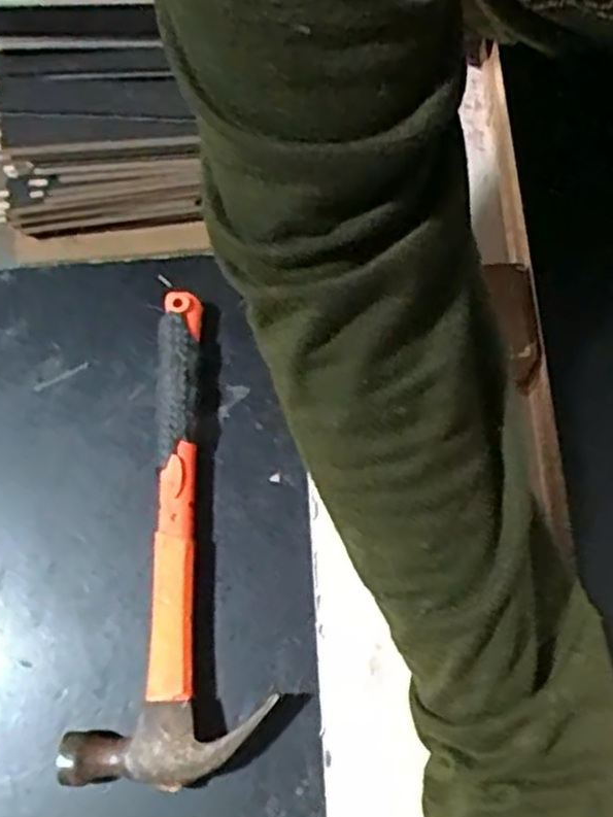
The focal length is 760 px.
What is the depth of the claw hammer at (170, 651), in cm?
39.9
